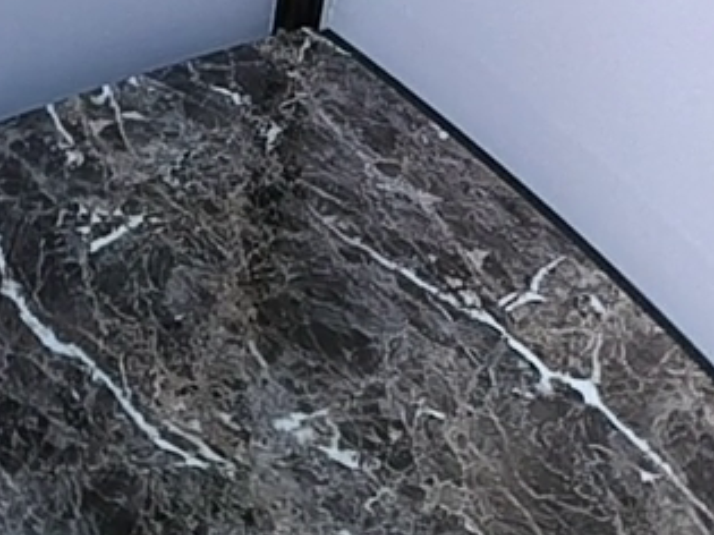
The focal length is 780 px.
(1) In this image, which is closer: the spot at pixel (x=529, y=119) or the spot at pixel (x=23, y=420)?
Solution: the spot at pixel (x=23, y=420)
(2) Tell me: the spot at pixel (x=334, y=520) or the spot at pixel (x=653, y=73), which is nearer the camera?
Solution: the spot at pixel (x=334, y=520)
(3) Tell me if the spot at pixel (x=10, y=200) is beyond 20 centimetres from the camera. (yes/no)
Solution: yes
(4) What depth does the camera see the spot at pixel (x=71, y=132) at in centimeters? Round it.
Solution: 46 centimetres
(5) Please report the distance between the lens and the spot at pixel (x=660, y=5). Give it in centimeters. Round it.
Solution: 42 centimetres
